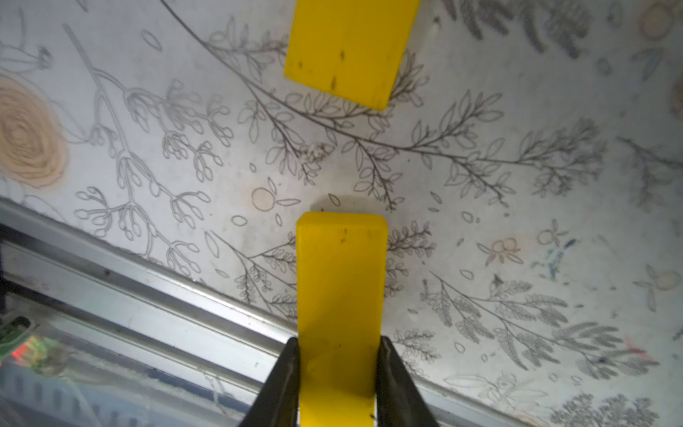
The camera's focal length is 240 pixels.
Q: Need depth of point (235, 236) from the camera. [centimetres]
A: 10.0
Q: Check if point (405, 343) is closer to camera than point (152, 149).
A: No.
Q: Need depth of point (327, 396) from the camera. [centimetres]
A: 9.2
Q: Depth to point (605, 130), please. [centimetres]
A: 7.7
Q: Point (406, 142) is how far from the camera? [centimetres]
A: 8.3
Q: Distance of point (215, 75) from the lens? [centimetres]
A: 8.0
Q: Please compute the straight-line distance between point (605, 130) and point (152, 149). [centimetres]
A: 15.7
